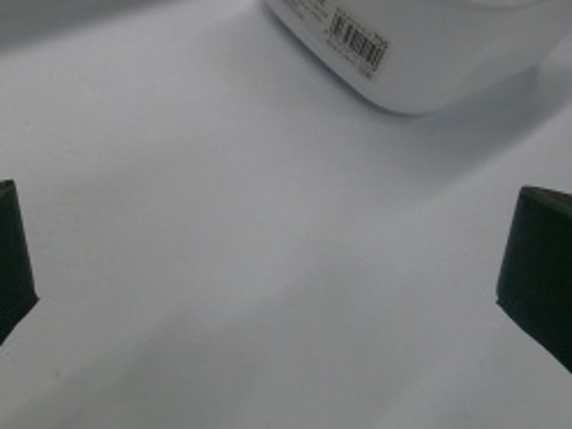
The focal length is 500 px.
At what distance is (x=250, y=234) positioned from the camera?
16.0 centimetres

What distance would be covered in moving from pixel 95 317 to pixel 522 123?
190 mm

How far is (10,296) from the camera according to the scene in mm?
80

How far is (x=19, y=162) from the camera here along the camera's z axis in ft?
0.508

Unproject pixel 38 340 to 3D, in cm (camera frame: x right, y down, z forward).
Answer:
(-6.5, 3.3, 12.5)

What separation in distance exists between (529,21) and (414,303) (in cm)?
11.0

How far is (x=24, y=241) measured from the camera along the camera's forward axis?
0.279 ft

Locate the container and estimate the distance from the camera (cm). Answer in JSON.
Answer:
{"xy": [434, 8], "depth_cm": 16.3}

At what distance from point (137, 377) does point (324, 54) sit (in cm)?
14.4

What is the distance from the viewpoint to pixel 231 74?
0.202 m

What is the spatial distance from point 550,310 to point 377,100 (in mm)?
128

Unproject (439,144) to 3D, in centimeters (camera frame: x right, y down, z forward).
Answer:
(6.0, -2.8, 20.5)

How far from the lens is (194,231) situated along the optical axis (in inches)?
6.12

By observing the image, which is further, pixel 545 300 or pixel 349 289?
pixel 349 289

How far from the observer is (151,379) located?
127 mm

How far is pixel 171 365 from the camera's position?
13.0 centimetres

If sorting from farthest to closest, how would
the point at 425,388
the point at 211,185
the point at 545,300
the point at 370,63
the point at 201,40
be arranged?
the point at 201,40, the point at 370,63, the point at 211,185, the point at 425,388, the point at 545,300

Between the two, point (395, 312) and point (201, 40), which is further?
point (201, 40)
